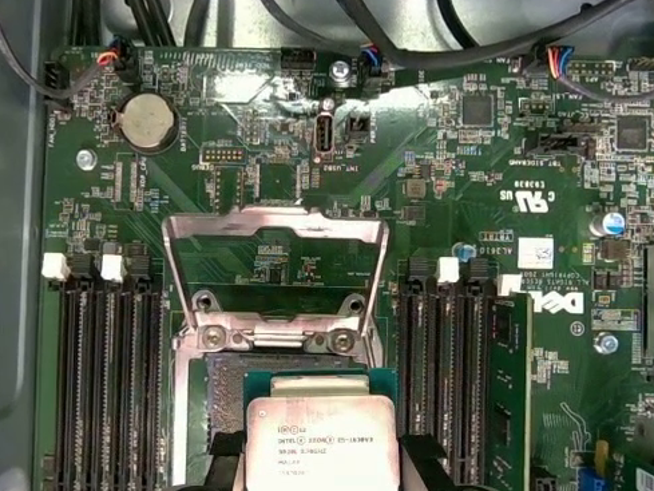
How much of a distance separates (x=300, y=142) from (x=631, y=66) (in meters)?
0.129

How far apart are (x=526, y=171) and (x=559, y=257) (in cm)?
3.4

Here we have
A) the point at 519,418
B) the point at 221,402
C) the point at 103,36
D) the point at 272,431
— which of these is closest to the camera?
the point at 272,431

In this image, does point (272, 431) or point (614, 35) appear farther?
point (614, 35)

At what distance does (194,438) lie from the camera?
7.50 inches

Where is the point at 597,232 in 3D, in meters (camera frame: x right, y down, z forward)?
(0.099, -0.005, 0.201)

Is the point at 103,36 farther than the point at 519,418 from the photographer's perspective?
Yes

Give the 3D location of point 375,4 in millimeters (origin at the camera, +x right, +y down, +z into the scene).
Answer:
(19, -98, 215)

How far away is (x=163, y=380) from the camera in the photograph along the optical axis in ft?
0.625

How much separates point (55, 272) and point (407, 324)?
0.125m

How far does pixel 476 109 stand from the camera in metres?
0.202

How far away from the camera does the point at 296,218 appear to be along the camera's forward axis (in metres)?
0.195

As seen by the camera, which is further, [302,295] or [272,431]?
[302,295]

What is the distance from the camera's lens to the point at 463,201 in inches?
7.90

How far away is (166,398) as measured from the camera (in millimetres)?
191

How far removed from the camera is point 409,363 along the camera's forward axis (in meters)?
0.195

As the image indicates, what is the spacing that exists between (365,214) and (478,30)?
0.091 metres

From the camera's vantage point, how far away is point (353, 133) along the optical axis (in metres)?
0.196

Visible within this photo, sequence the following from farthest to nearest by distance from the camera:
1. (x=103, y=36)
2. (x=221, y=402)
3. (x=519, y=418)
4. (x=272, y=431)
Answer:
(x=103, y=36), (x=221, y=402), (x=519, y=418), (x=272, y=431)

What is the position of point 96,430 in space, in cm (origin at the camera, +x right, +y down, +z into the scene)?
(-8.4, 6.8, 18.8)

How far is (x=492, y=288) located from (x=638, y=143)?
79 mm

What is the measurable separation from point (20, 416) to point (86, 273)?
0.060 meters

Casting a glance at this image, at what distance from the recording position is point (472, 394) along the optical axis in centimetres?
19.6
